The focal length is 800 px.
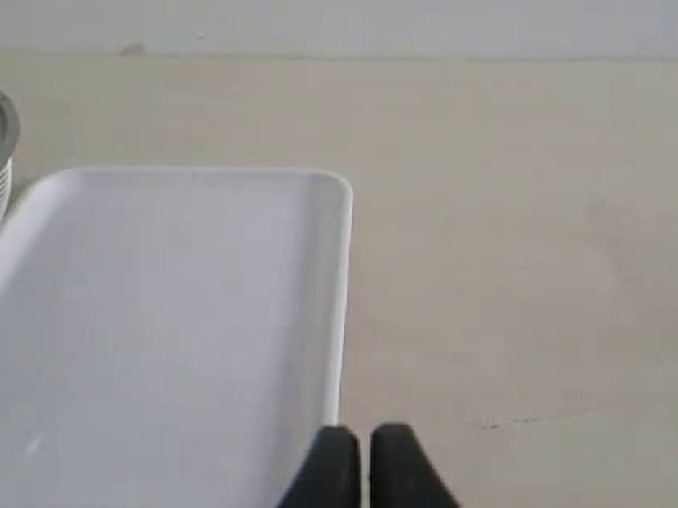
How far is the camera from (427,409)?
344mm

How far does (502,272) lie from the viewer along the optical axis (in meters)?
0.422

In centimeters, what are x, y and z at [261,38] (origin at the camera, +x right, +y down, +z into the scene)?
(-6.2, -17.4, 65.4)

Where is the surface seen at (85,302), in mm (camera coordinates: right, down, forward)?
(-127, 24, 410)

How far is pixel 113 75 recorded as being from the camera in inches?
25.18

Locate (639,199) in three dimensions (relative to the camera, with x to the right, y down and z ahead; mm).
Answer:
(181, -33, 477)

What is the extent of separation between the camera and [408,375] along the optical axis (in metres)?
0.361

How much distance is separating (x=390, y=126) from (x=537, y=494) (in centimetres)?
31.7

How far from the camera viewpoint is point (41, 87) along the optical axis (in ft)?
2.049

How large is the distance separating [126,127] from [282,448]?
315 millimetres

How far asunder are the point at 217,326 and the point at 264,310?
0.025m

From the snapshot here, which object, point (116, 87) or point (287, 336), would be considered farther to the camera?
point (116, 87)

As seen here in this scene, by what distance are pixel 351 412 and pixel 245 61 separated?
1.308ft

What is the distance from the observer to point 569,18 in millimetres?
621

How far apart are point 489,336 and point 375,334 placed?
0.180 feet

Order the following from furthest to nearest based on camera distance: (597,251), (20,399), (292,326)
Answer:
(597,251) → (292,326) → (20,399)

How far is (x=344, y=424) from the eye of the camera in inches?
13.33

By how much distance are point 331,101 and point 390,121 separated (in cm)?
5.4

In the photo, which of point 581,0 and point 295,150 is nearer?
point 295,150

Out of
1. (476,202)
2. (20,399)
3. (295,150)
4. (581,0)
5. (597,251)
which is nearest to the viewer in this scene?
(20,399)

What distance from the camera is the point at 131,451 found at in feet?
1.091

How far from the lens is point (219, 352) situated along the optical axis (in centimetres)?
37.8

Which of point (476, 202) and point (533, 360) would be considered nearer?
point (533, 360)
